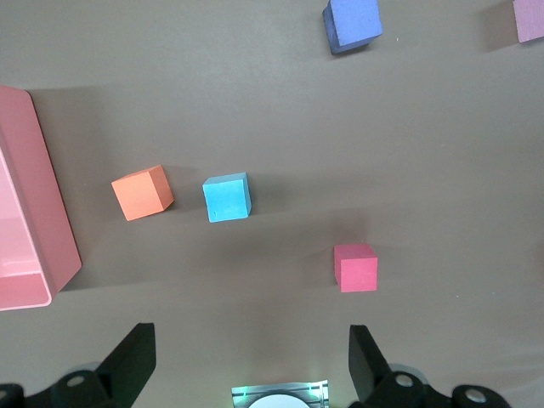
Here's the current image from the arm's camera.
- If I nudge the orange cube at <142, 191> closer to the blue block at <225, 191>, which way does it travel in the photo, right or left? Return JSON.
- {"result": "right"}
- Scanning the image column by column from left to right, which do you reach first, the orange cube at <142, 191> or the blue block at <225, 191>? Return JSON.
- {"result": "the orange cube"}
